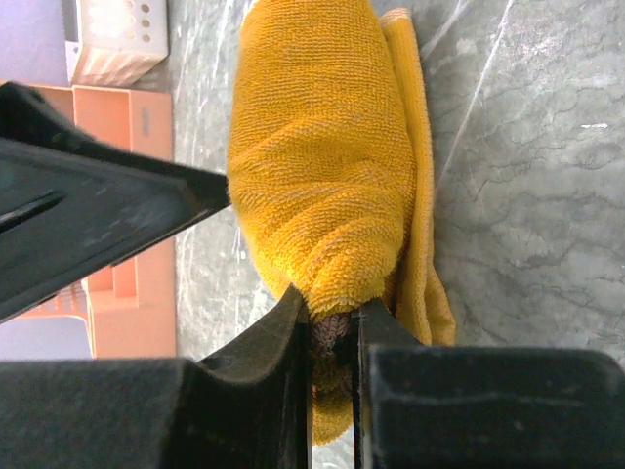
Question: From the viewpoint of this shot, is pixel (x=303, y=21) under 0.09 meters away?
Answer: No.

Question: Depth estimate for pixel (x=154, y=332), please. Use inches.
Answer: 21.2 inches.

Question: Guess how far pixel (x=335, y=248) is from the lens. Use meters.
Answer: The camera is 0.119 meters from pixel (x=335, y=248).

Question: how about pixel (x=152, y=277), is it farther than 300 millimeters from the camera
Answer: Yes.

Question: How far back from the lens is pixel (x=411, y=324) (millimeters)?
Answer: Its depth is about 138 millimeters.

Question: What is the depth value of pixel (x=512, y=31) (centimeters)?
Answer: Depth: 12.1 centimeters.

